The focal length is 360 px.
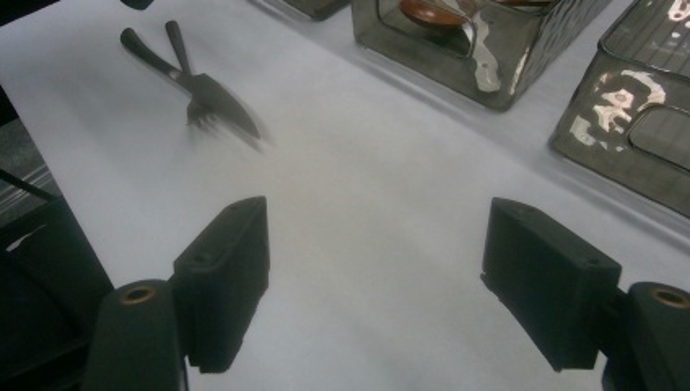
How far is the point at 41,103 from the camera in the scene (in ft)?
1.06

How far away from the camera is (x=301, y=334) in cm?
19.1

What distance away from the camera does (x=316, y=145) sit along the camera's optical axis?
0.26 metres

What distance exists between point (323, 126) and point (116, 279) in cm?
17.2

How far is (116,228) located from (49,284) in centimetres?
8.1

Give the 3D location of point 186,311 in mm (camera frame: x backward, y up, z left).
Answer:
(-66, -22, 30)

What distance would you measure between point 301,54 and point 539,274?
0.29 metres

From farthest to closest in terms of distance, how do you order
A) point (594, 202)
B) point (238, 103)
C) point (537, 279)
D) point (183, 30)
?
point (183, 30) > point (238, 103) > point (594, 202) > point (537, 279)

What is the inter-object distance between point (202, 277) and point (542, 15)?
21.7 cm

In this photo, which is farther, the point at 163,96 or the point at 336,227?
the point at 163,96

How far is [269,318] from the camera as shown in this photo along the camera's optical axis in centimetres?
19.8

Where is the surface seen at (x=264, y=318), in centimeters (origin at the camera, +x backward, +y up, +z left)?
(-19.8, -6.9, 4.5)

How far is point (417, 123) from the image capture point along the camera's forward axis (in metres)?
0.26

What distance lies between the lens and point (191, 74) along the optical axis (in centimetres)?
31.7

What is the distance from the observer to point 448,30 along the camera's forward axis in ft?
0.83

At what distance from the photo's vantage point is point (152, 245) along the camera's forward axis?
0.23 meters

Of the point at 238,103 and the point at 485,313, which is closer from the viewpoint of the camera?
the point at 485,313

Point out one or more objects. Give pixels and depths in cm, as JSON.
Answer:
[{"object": "fork", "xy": [200, 109], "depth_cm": 29.1}, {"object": "knife", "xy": [220, 98], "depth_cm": 29.0}]
